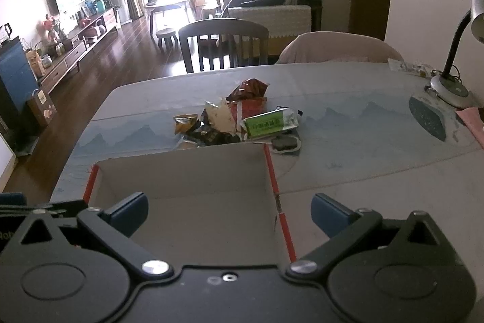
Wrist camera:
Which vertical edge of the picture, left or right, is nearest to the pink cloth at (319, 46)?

right

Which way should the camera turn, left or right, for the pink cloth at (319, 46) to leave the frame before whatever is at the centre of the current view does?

left

